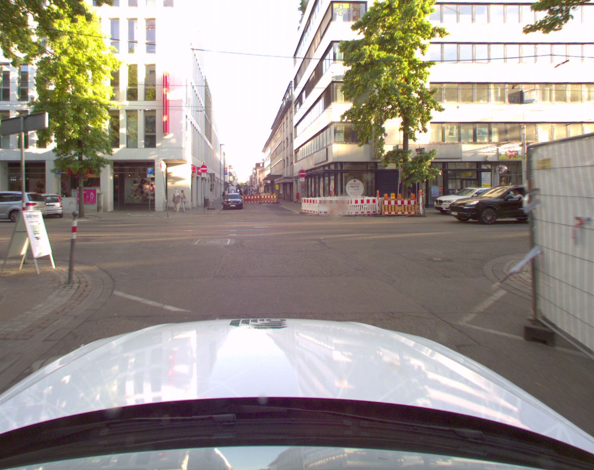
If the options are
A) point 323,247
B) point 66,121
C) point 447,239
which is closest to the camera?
point 323,247

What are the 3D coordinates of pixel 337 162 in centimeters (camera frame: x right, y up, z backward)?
(291, 548, -2620)

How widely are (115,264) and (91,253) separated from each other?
2084mm

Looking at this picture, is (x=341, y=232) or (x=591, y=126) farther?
(x=591, y=126)

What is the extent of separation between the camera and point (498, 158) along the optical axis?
28214 millimetres

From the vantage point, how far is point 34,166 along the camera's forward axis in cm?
2560

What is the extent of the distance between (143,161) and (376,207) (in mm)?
16701

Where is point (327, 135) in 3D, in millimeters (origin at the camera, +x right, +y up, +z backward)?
(2423, 8158, -28402)

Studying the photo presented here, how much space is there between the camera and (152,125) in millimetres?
23930

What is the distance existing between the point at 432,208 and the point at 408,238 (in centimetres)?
1795

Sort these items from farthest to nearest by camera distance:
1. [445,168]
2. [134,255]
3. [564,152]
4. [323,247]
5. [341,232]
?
[445,168] > [341,232] > [323,247] > [134,255] > [564,152]

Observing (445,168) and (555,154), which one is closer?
(555,154)

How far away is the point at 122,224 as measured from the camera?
1614 cm

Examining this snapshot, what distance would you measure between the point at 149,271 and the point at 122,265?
93 centimetres

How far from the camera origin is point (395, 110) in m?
23.1

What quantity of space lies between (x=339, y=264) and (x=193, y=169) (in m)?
24.6

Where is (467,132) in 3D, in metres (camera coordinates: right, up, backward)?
(13.29, 8.15, -28.36)

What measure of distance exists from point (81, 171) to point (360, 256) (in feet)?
63.8

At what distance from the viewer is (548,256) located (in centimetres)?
384

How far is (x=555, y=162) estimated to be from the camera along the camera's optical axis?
11.6 feet

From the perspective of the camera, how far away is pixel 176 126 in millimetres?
23642

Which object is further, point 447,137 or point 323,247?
point 447,137

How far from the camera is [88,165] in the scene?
62.9ft
